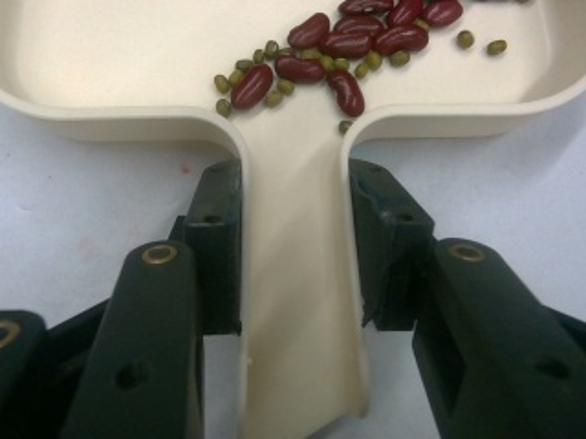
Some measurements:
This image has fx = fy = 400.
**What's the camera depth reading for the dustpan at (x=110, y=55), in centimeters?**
11 cm

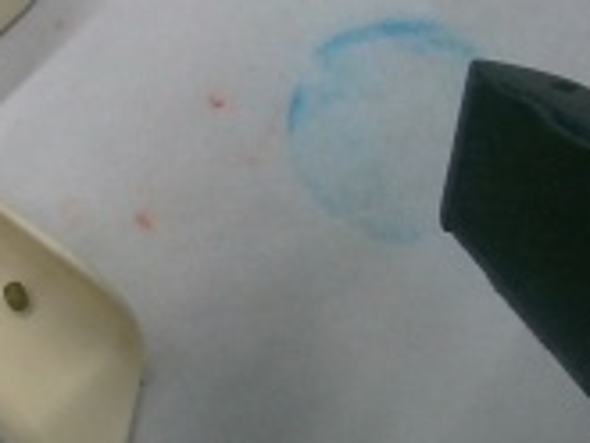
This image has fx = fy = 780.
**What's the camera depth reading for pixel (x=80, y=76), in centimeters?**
16 cm

